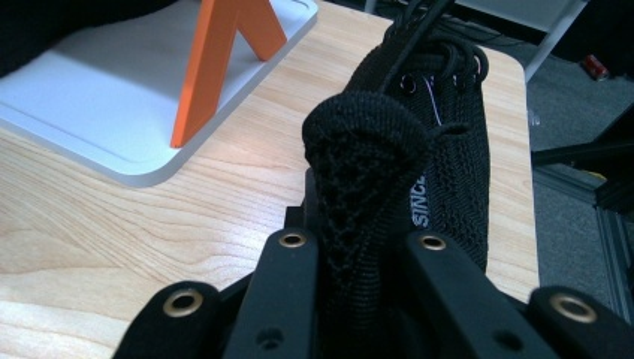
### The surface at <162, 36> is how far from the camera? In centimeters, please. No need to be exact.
27

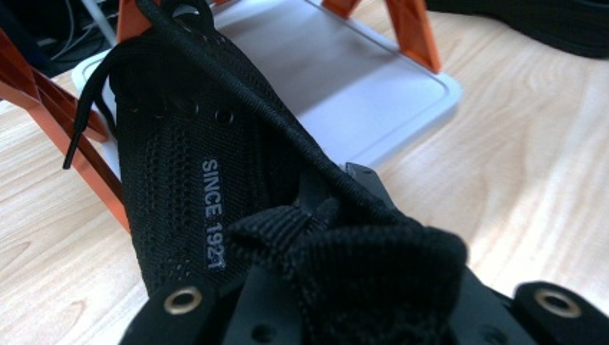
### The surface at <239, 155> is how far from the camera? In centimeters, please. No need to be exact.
13

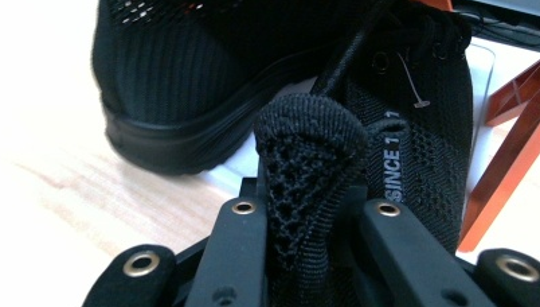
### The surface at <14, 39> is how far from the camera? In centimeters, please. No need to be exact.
31

